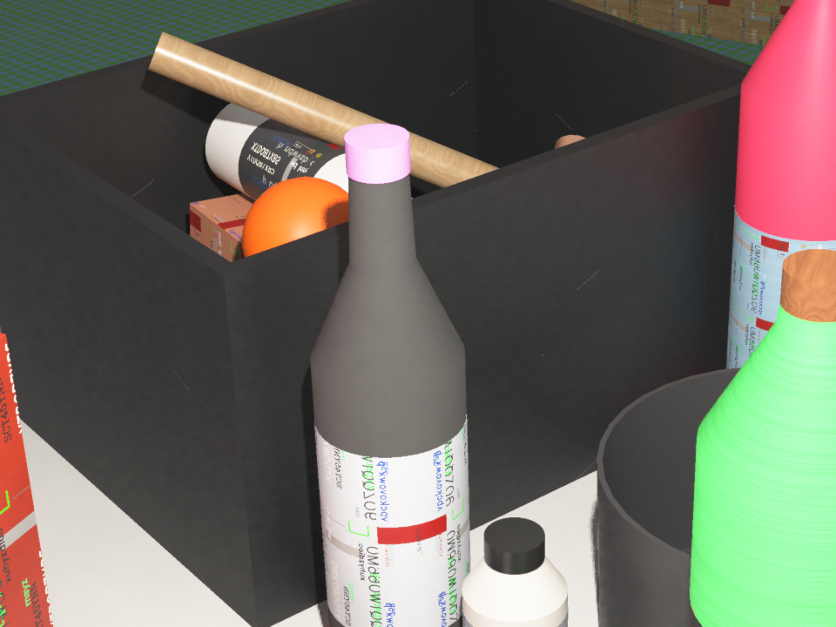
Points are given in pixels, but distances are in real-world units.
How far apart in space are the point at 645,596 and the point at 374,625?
140mm

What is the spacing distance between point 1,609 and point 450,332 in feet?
0.895

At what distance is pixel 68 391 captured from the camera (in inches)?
43.91

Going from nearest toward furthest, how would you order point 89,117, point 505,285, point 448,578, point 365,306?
point 365,306 → point 448,578 → point 505,285 → point 89,117

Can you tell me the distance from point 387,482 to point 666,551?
0.138 meters

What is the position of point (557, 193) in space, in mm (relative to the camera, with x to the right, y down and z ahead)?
(78, -67, 1015)

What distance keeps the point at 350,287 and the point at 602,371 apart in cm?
28.1

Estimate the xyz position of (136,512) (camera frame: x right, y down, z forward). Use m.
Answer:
(-0.169, 0.119, 1.087)

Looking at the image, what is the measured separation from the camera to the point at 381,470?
87.5cm

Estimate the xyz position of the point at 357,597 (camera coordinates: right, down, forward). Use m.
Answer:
(-0.031, 0.144, 0.918)

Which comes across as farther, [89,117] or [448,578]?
[89,117]

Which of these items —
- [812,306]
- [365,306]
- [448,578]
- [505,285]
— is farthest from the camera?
[505,285]

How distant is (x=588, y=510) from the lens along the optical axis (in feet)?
3.571

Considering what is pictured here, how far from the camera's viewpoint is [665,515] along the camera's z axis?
3.366ft

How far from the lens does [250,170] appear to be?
114.2cm

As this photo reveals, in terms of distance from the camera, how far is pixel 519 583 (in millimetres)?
880

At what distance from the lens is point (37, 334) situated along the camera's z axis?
112.7cm

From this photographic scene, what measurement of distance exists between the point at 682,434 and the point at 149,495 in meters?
0.311

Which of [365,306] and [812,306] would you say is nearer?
[812,306]

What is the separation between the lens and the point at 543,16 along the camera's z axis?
49.22 inches

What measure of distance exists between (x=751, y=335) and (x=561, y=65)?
0.858 feet

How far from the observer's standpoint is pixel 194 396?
966 millimetres
